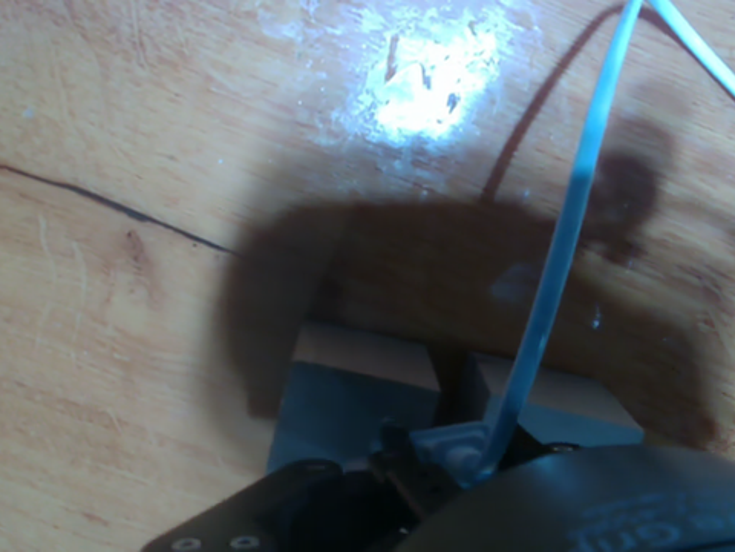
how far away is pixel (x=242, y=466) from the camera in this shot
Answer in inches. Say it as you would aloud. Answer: eleven inches
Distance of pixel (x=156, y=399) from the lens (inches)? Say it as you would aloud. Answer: eleven inches
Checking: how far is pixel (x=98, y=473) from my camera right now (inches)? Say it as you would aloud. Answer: eleven inches
